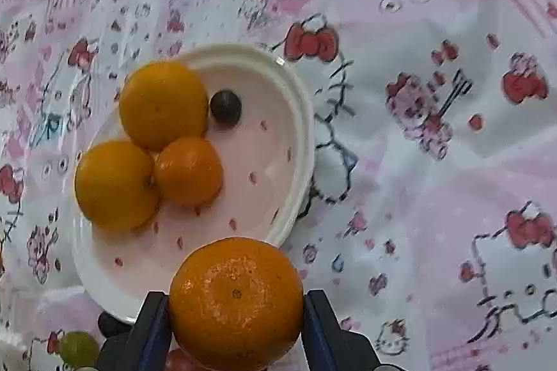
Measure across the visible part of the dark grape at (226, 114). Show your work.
Actual size ≈ 2.8 cm
Edges: (226, 89), (226, 129)
Size in the image = 129 - 89 = 40 px
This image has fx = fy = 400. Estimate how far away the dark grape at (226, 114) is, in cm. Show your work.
Depth = focal length * actual size / size in the image = 400 * 2.8 / 40 = 28.0 cm
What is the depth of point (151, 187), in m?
0.254
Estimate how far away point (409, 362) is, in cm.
15.1
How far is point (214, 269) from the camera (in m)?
0.115
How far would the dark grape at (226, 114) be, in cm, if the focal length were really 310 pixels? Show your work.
Depth = focal length * actual size / size in the image = 310 * 2.8 / 40 = 21.7 cm
